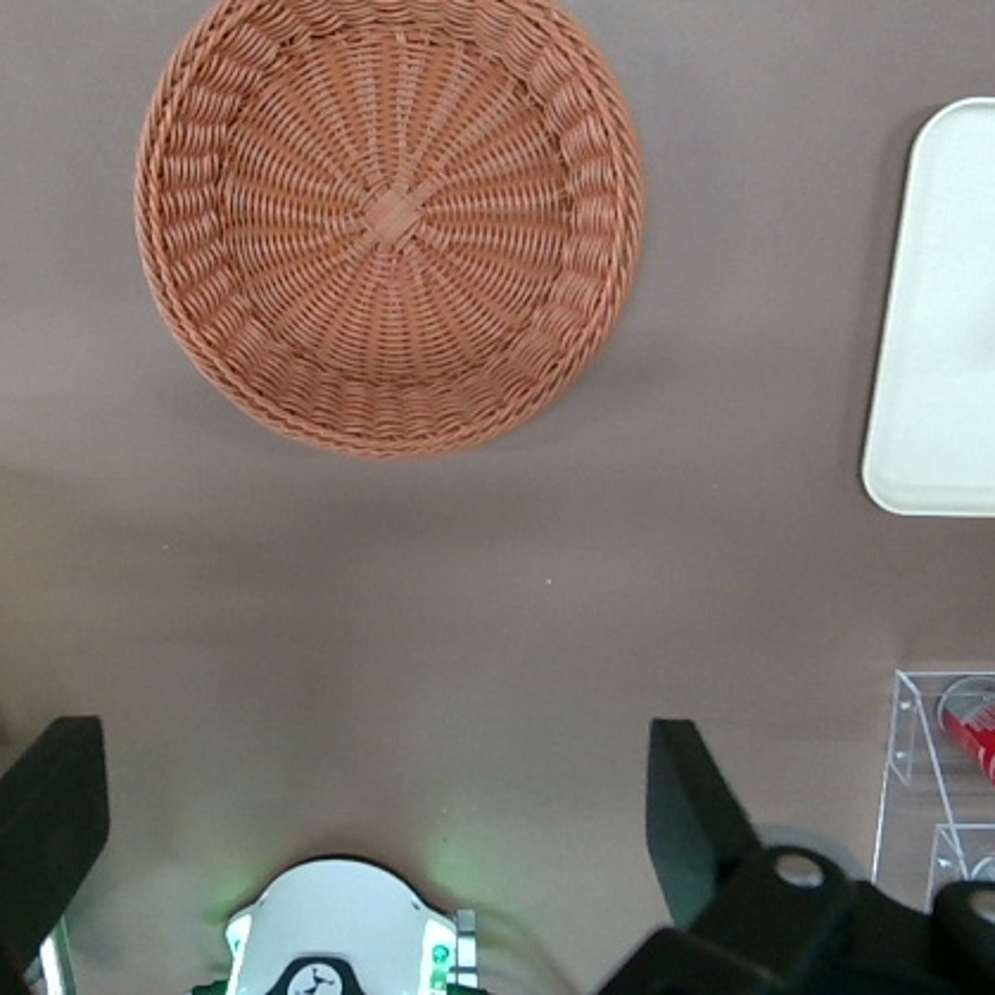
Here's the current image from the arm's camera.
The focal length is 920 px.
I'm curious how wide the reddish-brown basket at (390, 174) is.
The estimated width of the reddish-brown basket at (390, 174) is 28.8 centimetres.

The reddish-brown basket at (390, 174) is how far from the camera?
The distance from the camera to the reddish-brown basket at (390, 174) is 56.3 centimetres.

